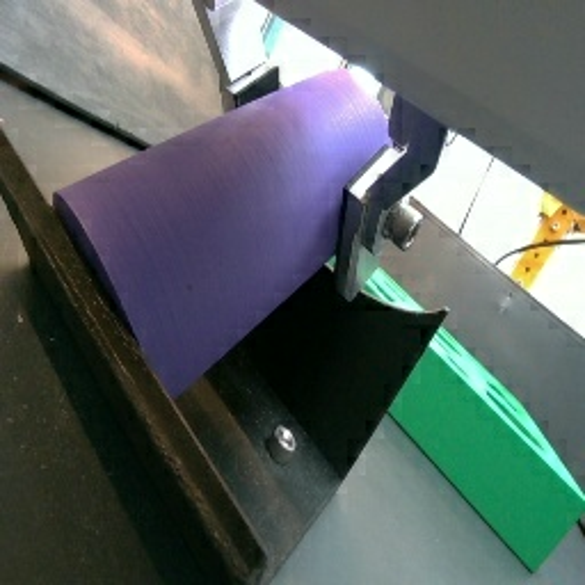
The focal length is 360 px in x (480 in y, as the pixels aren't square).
1. Distance from the spot at (x=389, y=465) to the spot at (x=323, y=410) (metres)? Reply in plain English.
I get 0.079 metres.
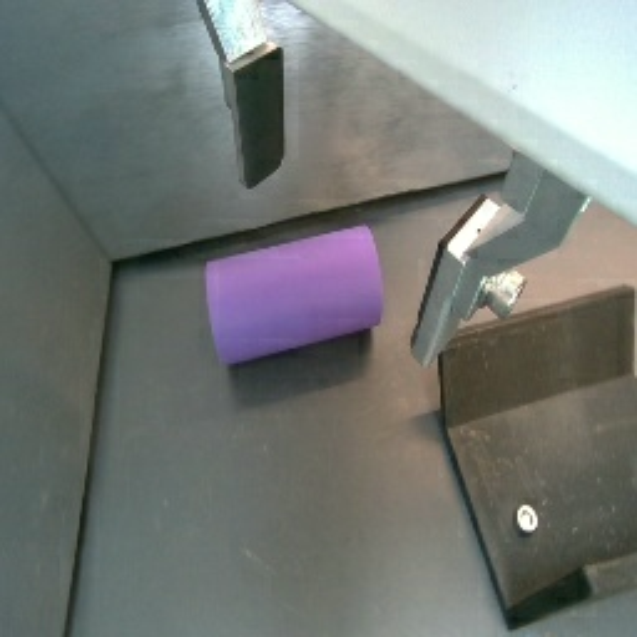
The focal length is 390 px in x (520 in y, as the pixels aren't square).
2. Distance from the spot at (x=272, y=459) to the spot at (x=371, y=342) (metres)? Reply in plain English.
I get 0.086 metres.
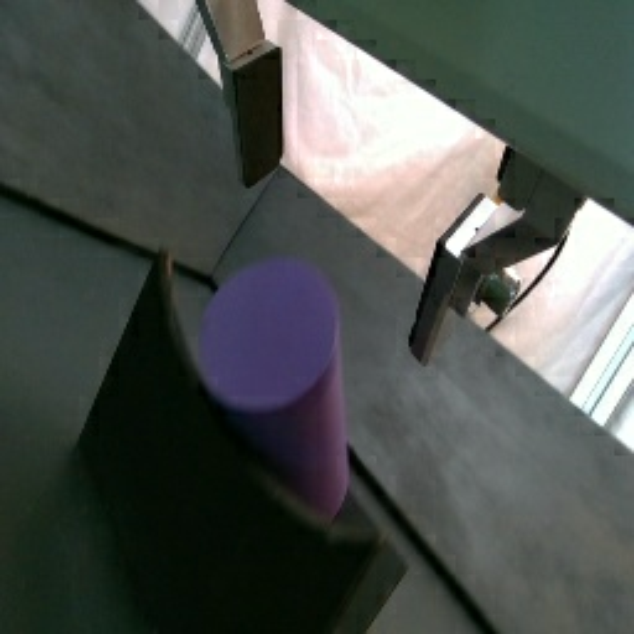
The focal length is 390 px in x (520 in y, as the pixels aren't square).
3. Distance from the spot at (x=387, y=372) to the spot at (x=48, y=466) (metres)? Reply in plain English.
I get 0.300 metres.
